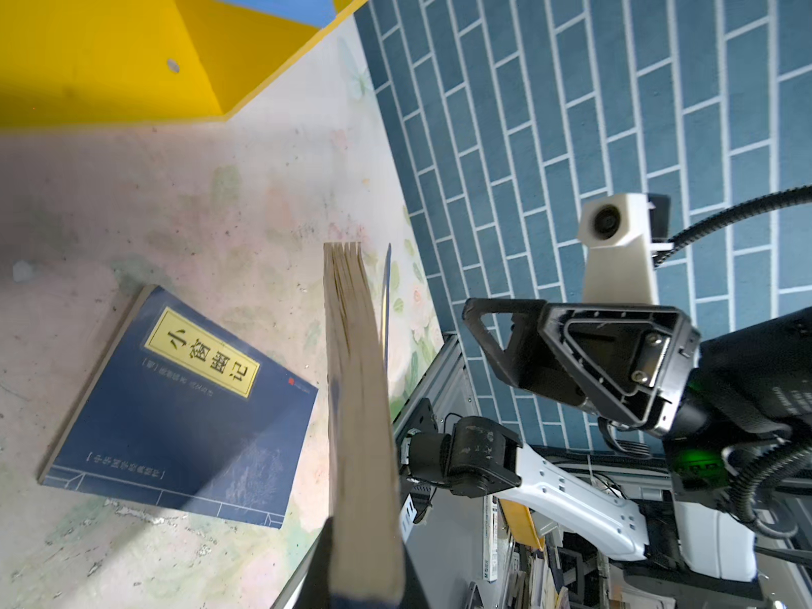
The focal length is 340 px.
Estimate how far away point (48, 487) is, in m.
0.20
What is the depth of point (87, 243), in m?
0.22
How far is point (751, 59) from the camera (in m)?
0.40
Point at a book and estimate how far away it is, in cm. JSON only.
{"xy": [185, 432], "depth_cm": 25.2}
